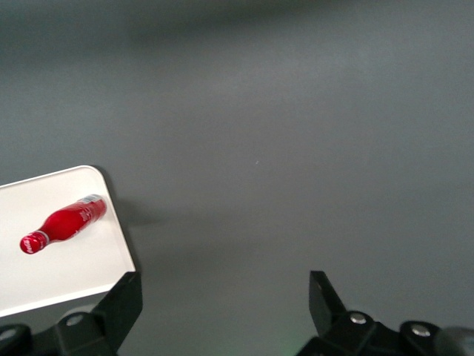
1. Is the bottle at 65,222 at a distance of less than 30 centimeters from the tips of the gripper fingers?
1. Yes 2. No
2
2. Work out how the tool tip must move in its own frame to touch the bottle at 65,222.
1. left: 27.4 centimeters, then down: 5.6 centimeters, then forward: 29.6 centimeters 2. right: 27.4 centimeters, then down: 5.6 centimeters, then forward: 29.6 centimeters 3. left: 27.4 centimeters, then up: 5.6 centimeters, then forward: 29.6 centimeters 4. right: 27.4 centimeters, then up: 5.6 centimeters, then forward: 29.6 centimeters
1
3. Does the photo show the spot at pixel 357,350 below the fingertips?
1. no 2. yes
2
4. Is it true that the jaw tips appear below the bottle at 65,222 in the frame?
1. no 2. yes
2
